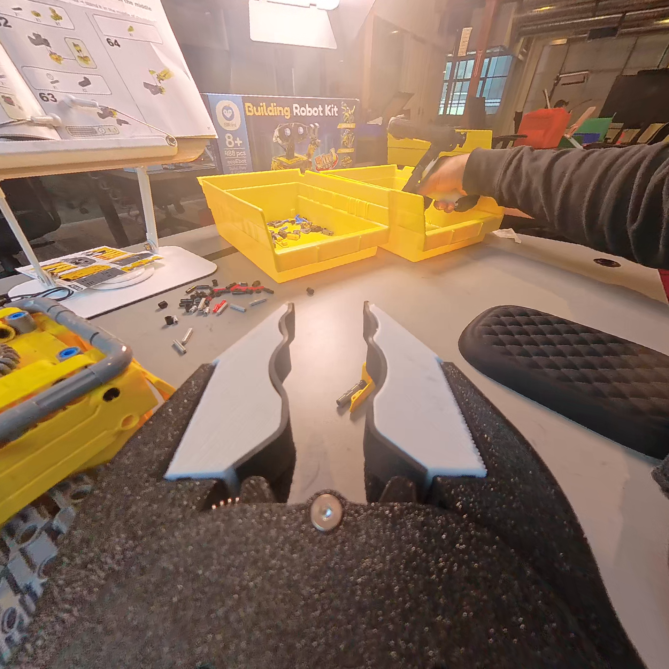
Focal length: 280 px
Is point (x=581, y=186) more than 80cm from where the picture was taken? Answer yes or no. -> no
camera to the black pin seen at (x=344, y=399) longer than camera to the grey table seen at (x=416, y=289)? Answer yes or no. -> no
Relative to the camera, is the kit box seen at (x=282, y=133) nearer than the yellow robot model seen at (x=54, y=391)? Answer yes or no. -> no
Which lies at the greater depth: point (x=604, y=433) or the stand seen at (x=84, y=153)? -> stand seen at (x=84, y=153)
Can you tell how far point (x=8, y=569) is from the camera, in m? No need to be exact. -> 0.09
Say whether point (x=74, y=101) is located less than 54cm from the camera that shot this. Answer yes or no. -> yes
